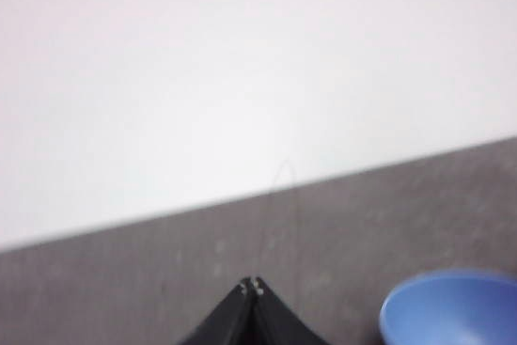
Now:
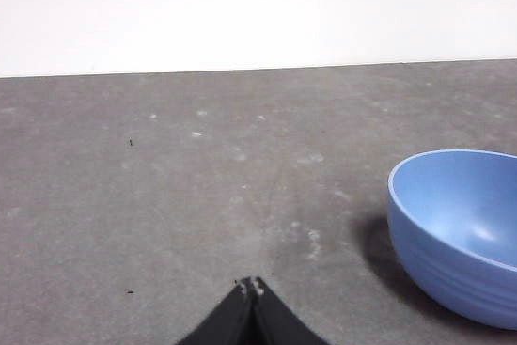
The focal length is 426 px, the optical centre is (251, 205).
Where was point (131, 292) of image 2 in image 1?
out of view
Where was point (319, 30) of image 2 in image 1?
[310, 152]
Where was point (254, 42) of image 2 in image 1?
[255, 172]
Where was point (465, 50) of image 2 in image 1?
[445, 143]
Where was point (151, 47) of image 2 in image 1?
[169, 192]
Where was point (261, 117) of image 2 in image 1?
[272, 246]
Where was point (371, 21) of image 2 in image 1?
[354, 136]
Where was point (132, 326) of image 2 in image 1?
out of view
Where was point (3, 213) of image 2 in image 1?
out of view
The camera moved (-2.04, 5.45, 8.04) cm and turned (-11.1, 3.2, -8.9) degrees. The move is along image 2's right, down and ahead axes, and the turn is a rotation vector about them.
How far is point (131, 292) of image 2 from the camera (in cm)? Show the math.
Same point in image 1: out of view, so can't triangulate
Estimated depth ≈ 29.7 cm
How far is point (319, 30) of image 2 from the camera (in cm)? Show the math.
Same point in image 1: (310, 152)
Lens distortion: small
Corrected for the turn = (310, 152) rotated by (11.1, -3.2, 8.9) degrees = (302, 74)
Shift in y = 74 - 30 = 44 px
Pixels from centre = 74 - 205 = -131 px
Depth = (focal length · move down - pixels from centre · move ahead) / shift = (426 · 5.45 - (-131) · 8.04) / 44 = (2321.7 - (-1053.24)) / 44 = 3374.94 / 44 = 76.7 cm
